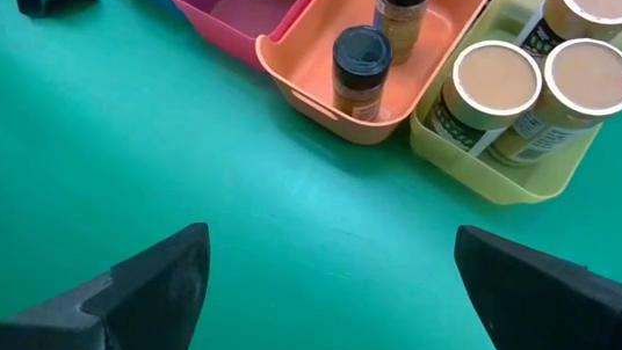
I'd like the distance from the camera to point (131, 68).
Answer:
approximately 16.3 inches
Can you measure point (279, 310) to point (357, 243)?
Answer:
approximately 3.5 inches
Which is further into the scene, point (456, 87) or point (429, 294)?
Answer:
point (429, 294)
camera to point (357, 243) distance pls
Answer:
approximately 13.3 inches
